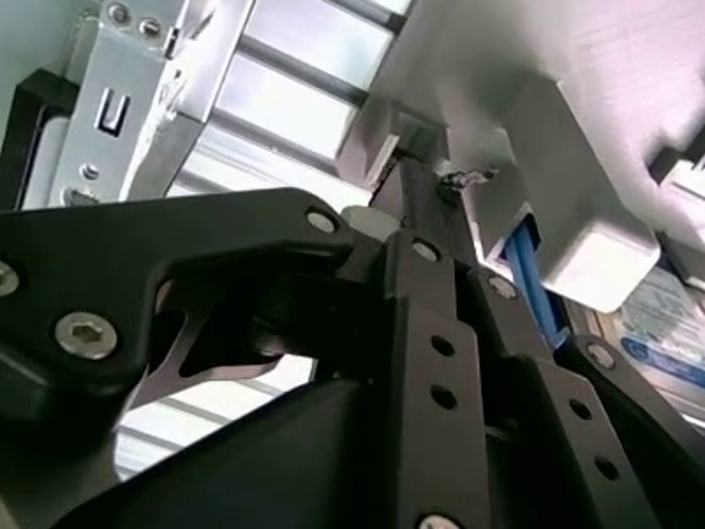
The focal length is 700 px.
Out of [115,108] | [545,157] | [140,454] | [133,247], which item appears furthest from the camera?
[140,454]

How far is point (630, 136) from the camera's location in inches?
13.12

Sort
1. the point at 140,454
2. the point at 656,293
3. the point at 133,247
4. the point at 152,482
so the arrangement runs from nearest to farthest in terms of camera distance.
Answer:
the point at 152,482 → the point at 133,247 → the point at 656,293 → the point at 140,454

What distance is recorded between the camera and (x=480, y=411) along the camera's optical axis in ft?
0.277

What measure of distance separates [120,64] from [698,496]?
13.8cm

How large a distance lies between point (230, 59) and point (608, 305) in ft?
0.662

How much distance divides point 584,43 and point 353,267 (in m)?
0.242

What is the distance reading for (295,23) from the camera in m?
0.316

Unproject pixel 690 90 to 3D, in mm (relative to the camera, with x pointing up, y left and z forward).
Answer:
(81, -158, 319)

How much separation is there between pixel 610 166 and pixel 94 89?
26.3 cm

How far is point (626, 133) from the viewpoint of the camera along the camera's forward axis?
0.332 m

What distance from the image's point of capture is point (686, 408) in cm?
24.5

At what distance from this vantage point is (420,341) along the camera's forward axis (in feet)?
0.301

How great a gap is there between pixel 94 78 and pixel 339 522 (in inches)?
4.86

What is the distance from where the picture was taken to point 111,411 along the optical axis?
73mm

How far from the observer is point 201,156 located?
356 millimetres

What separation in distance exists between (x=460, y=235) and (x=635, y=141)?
0.757 feet

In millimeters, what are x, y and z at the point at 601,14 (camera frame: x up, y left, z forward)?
(110, -110, 302)

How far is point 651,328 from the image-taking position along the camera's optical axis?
279 millimetres

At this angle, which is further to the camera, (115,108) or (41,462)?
(115,108)

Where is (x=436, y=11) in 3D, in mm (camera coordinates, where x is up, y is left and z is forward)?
(112, -37, 306)

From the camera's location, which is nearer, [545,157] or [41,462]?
[41,462]

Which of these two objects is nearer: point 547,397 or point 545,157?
point 547,397
